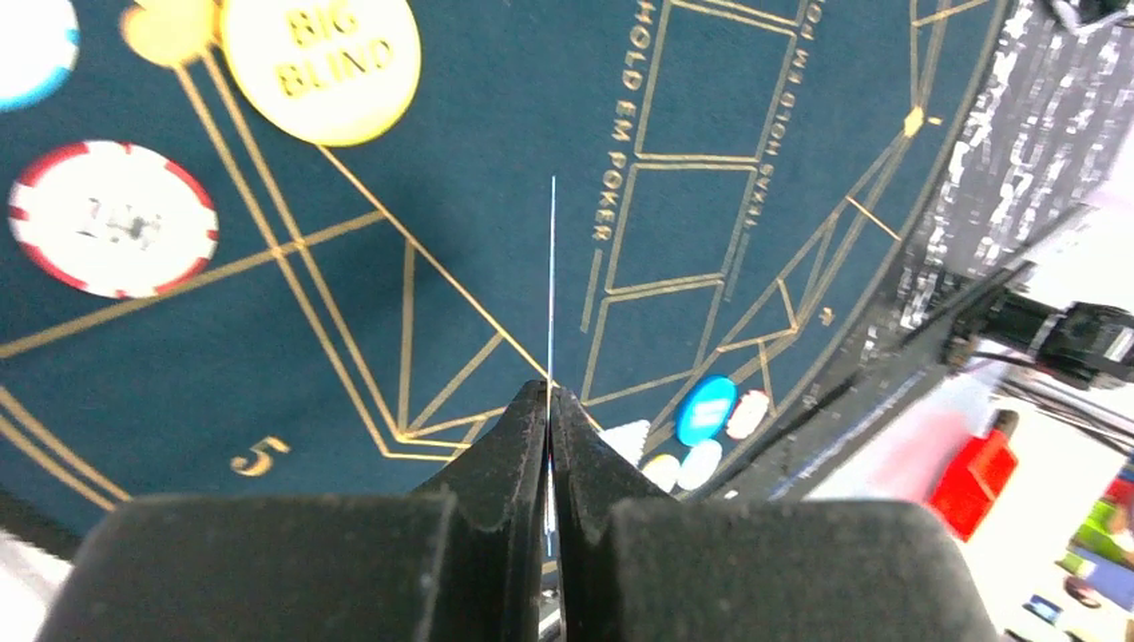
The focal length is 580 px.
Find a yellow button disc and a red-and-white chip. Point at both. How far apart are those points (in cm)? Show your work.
Yellow button disc: pixel (321, 60), depth ≈ 15.4 cm
Red-and-white chip: pixel (114, 218), depth ≈ 14.3 cm
Gap in the image plane ≈ 6.5 cm
Depth gap = 15.4 - 14.3 = 1.1 cm
Straight-line distance = sqrt(gap in the image plane^2 + depth gap^2) = sqrt(6.5^2 + 1.1^2) = 6.6 cm
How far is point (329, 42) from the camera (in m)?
0.153
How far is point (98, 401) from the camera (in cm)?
16.2
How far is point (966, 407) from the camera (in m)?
0.882
